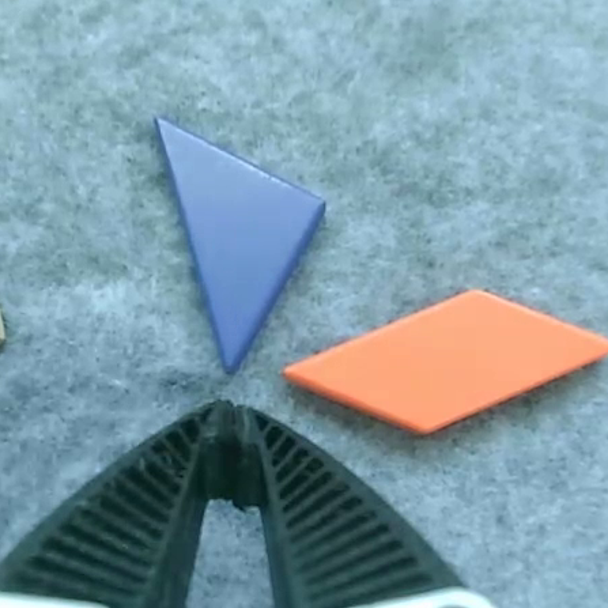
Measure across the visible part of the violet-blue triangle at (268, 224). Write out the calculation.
Physical size ≈ 3.3 cm
Endpoints: (189, 247), (324, 209)
Apparent size = √((324 - 189)² + (247 - 209)²) = 140 px
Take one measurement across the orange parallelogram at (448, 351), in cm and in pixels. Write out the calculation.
Physical size ≈ 2.5 cm
Endpoints: (429, 306), (474, 414)
Apparent size = √((474 - 429)² + (414 - 306)²) = 117 px
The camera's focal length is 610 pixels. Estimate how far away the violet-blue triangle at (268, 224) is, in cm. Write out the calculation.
Depth = focal length · physical size / apparent size = 610 · 3.3 / 140 = 14.4 cm
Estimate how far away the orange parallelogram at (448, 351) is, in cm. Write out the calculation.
Depth = focal length · physical size / apparent size = 610 · 2.5 / 117 = 13.0 cm
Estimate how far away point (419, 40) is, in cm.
16.1
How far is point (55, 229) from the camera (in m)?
0.153
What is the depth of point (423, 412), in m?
0.132
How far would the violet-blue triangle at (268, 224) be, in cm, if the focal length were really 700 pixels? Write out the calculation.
Depth = focal length · physical size / apparent size = 700 · 3.3 / 140 = 16.5 cm
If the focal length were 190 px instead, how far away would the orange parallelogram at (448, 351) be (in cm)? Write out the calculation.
Depth = focal length · physical size / apparent size = 190 · 2.5 / 117 = 4.1 cm
